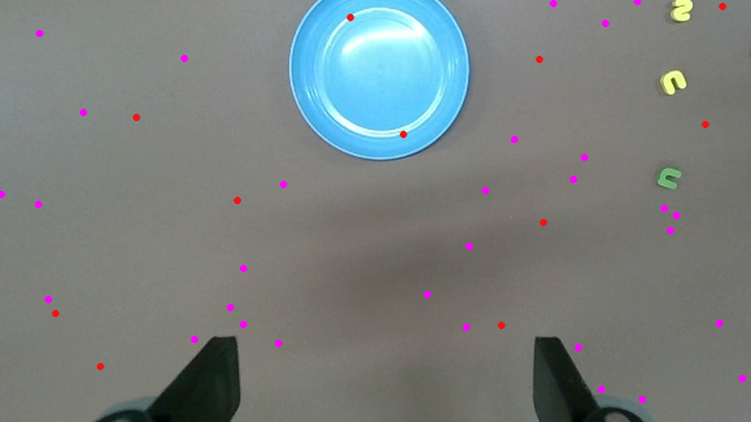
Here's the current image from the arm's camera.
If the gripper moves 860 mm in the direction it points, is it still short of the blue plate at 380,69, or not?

no

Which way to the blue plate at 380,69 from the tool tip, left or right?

left

